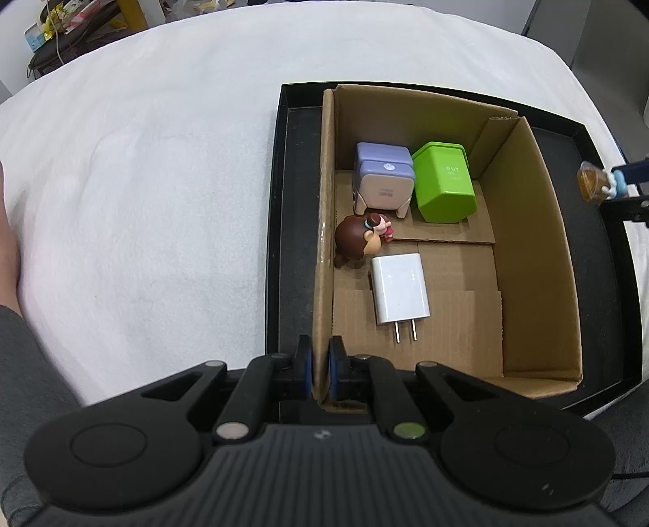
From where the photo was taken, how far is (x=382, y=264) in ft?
0.703

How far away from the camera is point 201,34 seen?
0.404m

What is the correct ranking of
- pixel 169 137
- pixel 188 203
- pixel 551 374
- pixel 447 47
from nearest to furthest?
1. pixel 551 374
2. pixel 188 203
3. pixel 169 137
4. pixel 447 47

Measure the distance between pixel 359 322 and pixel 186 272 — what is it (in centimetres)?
15.8

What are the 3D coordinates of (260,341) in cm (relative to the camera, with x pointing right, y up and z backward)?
(-4.9, -5.5, -23.5)

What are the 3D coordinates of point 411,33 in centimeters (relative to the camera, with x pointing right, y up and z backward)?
(15.6, 41.4, -38.3)

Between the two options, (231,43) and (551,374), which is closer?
(551,374)

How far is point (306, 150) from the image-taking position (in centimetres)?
28.8

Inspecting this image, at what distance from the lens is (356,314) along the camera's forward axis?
22.9 cm

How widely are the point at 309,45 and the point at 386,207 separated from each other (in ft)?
1.100

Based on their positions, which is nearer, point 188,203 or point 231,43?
point 188,203

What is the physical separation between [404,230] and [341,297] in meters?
0.079

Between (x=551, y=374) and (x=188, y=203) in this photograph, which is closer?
(x=551, y=374)

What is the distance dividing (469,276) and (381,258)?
0.090m

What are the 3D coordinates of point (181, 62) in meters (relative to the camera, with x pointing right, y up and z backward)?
(-0.236, 0.354, -0.375)

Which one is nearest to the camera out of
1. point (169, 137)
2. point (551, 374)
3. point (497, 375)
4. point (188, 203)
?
point (551, 374)

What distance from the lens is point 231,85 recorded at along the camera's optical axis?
341 millimetres

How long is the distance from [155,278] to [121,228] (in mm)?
84

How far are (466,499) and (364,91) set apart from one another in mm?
224

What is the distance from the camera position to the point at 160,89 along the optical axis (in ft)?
1.154

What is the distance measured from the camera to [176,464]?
0.046 m

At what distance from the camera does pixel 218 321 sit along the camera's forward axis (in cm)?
24.1

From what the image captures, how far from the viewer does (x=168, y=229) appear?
0.269 metres
